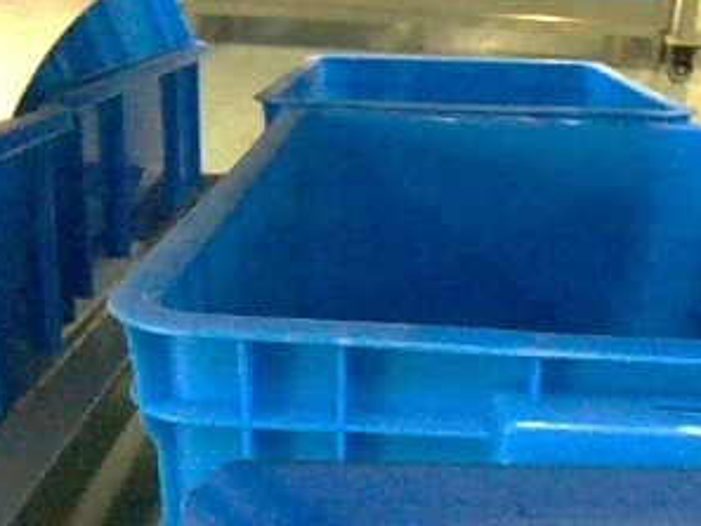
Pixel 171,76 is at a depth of 97.0 centimetres.
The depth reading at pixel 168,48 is 94.9 centimetres.
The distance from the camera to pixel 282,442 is 27.1 centimetres.
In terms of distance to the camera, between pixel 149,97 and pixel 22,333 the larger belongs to pixel 149,97.
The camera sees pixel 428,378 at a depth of 25.9 centimetres.
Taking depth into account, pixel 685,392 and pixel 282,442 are 11.4 centimetres apart.
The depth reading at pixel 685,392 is 25.5 centimetres.
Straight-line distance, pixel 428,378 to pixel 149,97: 70.4 centimetres.
